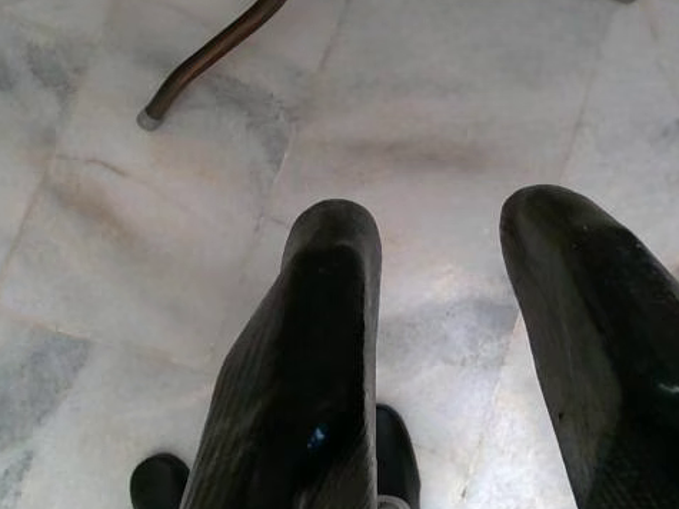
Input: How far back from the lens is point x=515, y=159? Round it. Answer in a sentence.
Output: The camera sees point x=515, y=159 at a depth of 67 cm.
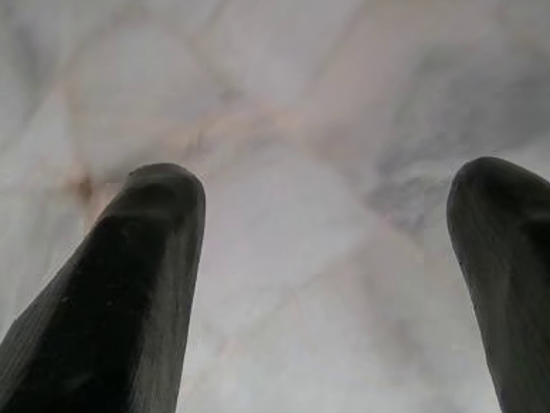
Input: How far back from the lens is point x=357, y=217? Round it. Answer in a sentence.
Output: The camera sees point x=357, y=217 at a depth of 64 cm.
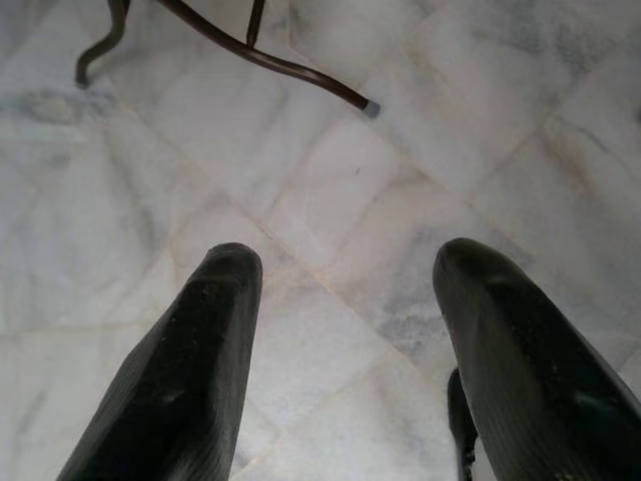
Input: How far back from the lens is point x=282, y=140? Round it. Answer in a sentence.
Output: The camera sees point x=282, y=140 at a depth of 74 cm.
